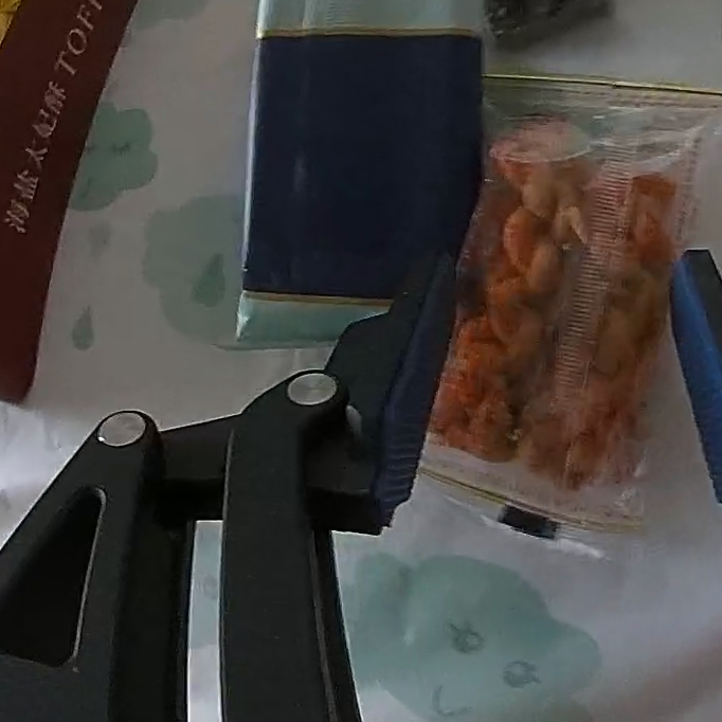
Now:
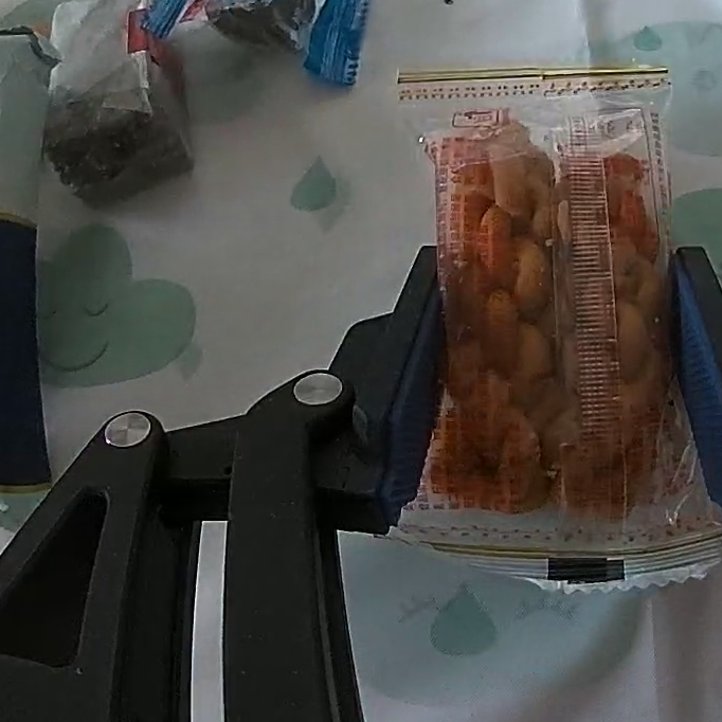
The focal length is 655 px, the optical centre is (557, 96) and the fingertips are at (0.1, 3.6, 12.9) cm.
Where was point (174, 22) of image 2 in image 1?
out of view
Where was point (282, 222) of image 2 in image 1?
[718, 56]
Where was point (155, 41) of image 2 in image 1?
out of view
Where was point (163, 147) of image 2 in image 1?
out of view
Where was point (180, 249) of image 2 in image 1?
[622, 78]
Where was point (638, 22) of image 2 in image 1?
out of view
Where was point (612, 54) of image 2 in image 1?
out of view
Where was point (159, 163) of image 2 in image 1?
[591, 6]
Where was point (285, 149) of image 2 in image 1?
out of view
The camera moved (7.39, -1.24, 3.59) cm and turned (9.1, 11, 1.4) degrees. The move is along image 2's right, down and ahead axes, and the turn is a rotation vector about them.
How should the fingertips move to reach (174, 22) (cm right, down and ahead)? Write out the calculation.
Match in image 1: out of view, so can't triangulate
Depth ≈ 15.3 cm
Right of the camera ≈ -10.3 cm
Down from the camera ≈ -2.0 cm
From the fingertips = (right, down, depth) − fingertips = (-10.3, -2.0, 15.3) − (0.1, 3.6, 12.9) = (-10.4, -5.6, 2.4) cm
Would closing now pinch that exact spot? no
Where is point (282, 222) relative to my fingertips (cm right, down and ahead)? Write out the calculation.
Match in image 1: (718, 56)
Lens distortion: too large to triangulate
Depth ≈ 13.9 cm
Right of the camera ≈ -6.3 cm
Down from the camera ≈ 2.9 cm
From the fingertips = (right, down, depth) − fingertips = (-6.3, 2.9, 13.9) − (0.1, 3.6, 12.9) = (-6.4, -0.7, 1.0) cm
Would closing now pinch that exact spot? no
